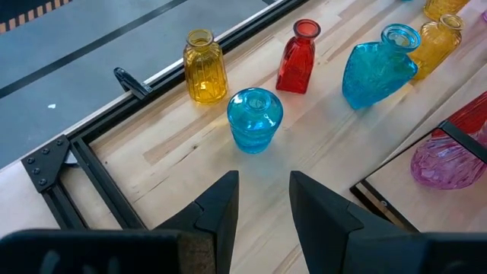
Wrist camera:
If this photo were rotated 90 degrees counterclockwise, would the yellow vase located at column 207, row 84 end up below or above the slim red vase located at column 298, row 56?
below

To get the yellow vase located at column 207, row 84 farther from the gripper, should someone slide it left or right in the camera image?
left

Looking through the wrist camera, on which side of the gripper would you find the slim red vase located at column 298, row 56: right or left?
right

